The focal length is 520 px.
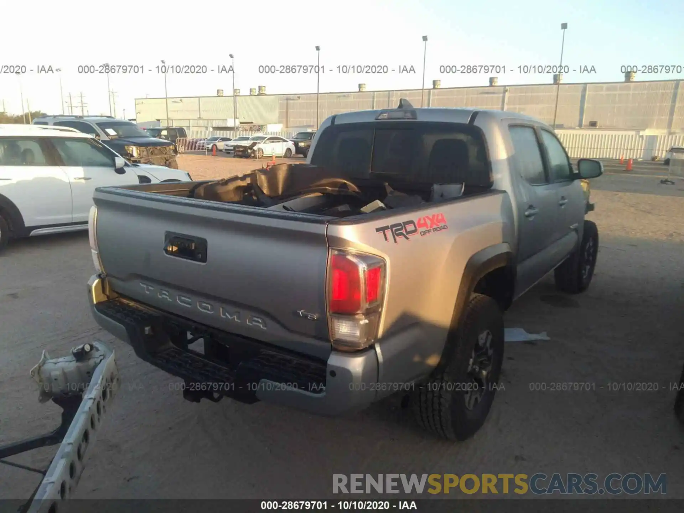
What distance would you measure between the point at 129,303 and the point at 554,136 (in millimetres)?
4145

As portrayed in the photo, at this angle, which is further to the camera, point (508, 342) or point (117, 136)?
point (117, 136)

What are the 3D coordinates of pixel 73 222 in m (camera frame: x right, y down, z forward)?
(-4.05, -0.52, 7.80)

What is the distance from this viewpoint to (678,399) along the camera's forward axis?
3.40 m

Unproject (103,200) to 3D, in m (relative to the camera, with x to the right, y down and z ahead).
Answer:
(-1.46, -0.34, 3.17)

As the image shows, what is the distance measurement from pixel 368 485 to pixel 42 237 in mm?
7728

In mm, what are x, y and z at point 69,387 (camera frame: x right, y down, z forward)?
(-1203, 577, 2287)

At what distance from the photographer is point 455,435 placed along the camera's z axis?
3.01 metres

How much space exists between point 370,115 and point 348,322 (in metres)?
2.55

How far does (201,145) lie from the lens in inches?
1711

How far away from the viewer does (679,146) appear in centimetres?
3984

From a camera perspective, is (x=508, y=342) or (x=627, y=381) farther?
(x=508, y=342)

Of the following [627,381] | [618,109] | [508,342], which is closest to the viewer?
[627,381]

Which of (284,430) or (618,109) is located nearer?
(284,430)

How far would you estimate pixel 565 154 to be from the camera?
5.30 meters

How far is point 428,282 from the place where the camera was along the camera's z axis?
8.44 feet

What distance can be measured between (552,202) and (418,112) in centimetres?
145

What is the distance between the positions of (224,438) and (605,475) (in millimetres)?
2218

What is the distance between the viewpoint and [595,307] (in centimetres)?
557

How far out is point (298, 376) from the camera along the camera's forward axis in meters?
2.38

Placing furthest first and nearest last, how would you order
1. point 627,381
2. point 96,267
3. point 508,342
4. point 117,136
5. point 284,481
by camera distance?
1. point 117,136
2. point 508,342
3. point 627,381
4. point 96,267
5. point 284,481

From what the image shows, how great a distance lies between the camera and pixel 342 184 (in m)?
3.59

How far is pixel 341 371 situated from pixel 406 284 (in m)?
0.51
